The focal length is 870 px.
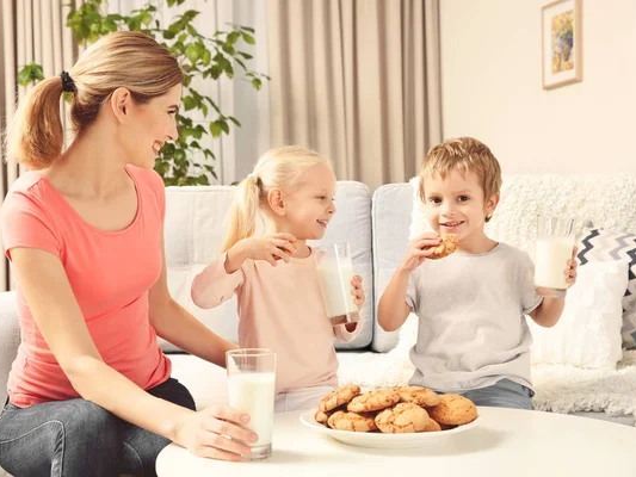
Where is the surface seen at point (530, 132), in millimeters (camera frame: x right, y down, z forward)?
(921, -458, 3792)

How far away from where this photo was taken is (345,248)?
5.71ft

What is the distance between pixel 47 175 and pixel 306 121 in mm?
3263

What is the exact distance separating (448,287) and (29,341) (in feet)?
3.19

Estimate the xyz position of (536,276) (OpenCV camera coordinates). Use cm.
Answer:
(47, 8, 189)

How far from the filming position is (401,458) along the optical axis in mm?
1258

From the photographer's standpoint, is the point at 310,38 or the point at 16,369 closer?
the point at 16,369

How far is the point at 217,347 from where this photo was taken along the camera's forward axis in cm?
183

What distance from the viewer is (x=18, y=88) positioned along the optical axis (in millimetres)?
4847

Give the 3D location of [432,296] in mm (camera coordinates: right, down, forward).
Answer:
(277, 140, 2109)

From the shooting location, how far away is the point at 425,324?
212cm

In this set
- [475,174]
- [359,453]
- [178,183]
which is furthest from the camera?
[178,183]

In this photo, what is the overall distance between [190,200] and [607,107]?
159cm

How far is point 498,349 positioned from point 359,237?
942 mm

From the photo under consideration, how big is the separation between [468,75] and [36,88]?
308 cm

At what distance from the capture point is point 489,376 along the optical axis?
2023mm

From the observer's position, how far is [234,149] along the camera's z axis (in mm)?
4934

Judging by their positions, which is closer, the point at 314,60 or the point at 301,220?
the point at 301,220

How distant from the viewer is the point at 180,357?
8.76 ft

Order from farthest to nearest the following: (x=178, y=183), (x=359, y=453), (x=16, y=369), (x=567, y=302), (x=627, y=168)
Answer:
1. (x=178, y=183)
2. (x=627, y=168)
3. (x=567, y=302)
4. (x=16, y=369)
5. (x=359, y=453)

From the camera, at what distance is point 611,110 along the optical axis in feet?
10.5

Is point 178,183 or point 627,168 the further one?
point 178,183

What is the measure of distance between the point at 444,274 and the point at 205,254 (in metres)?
0.96
